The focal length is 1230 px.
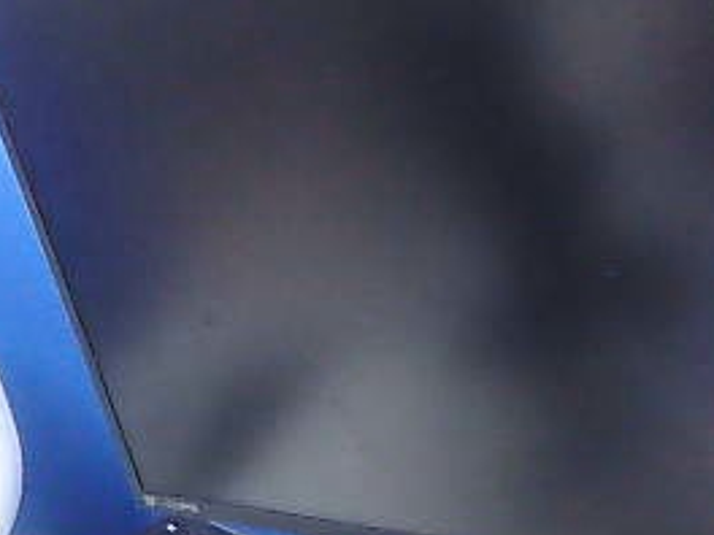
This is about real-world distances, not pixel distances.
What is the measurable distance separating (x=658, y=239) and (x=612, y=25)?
0.07 metres

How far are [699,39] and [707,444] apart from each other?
14.0cm

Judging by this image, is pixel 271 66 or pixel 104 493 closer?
pixel 271 66

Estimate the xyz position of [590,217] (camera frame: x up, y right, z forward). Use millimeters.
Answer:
(16, 73, 394)

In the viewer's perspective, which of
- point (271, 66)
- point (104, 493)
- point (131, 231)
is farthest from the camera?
point (104, 493)

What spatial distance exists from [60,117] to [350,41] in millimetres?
140

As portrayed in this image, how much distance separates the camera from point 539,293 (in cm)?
41.7

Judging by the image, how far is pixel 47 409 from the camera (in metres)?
0.81

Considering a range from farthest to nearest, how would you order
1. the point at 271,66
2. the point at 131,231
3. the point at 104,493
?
the point at 104,493 > the point at 131,231 > the point at 271,66

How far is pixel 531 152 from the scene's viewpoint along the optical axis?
0.39 meters

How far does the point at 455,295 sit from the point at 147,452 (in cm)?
20.1

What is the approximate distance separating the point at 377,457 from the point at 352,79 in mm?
164

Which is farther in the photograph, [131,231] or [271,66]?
[131,231]

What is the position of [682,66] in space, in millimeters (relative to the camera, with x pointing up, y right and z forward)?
(57, 91, 356)

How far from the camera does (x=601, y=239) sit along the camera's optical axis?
0.40 m

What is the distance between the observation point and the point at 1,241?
0.75 m

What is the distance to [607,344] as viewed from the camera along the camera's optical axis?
1.365ft

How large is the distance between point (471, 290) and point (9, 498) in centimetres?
38.5

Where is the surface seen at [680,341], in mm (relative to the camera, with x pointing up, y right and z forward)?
(-24, 102, 403)

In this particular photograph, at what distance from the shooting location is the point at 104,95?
0.46 meters

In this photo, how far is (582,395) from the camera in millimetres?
432

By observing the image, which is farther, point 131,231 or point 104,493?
point 104,493

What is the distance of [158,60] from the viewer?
0.44 m
